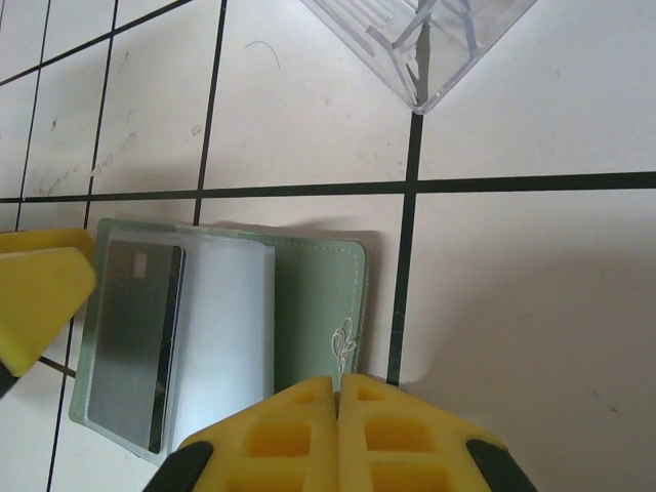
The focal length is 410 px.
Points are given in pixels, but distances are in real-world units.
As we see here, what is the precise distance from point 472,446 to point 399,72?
4.31 inches

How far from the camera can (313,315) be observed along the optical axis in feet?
0.45

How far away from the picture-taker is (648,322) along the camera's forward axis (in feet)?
0.29

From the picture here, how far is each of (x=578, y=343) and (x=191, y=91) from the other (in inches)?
7.28

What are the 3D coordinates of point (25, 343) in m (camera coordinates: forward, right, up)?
(0.111, -0.084, -0.026)

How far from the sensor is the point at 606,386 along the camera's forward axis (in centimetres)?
9.2

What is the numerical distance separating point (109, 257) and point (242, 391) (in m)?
0.10

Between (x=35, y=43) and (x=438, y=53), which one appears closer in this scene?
(x=438, y=53)

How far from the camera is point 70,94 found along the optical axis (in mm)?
264

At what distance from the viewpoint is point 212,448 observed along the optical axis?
6.2cm

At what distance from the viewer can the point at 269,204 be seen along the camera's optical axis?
156 millimetres

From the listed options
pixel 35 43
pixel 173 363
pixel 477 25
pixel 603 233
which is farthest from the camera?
pixel 35 43

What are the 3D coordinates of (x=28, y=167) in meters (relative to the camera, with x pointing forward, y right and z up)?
(0.289, -0.216, 0.060)

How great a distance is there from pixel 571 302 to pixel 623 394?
2.2 centimetres

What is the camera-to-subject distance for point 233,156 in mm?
170

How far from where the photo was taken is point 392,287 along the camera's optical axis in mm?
124

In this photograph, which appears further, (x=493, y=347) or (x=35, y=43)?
(x=35, y=43)
